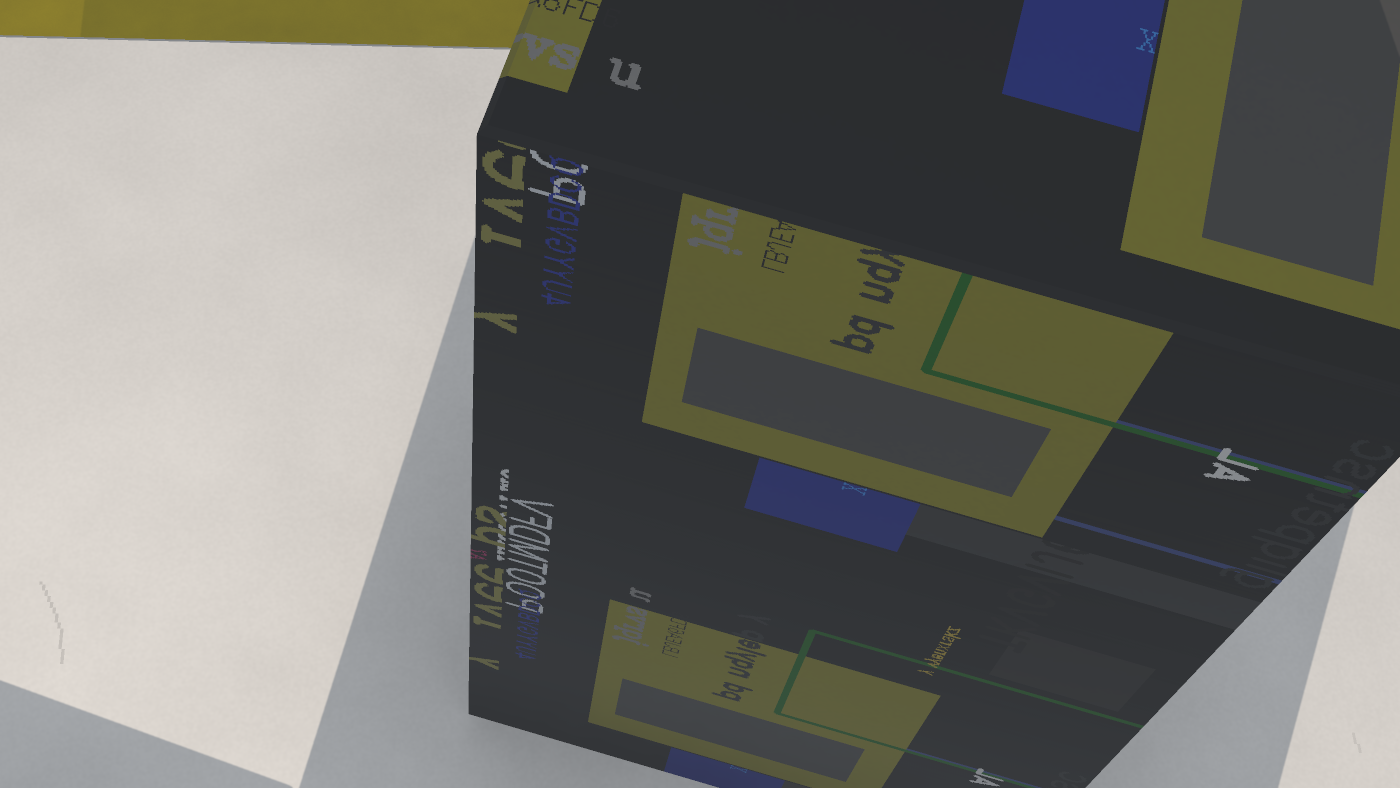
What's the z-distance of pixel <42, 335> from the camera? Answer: Roughly 35.4 centimeters
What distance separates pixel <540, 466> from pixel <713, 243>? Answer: Roughly 6.0 centimeters
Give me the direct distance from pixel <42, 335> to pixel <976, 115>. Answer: Roughly 21.7 centimeters
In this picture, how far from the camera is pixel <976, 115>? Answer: Roughly 19.0 centimeters
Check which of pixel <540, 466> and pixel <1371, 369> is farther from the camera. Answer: Pixel <540, 466>
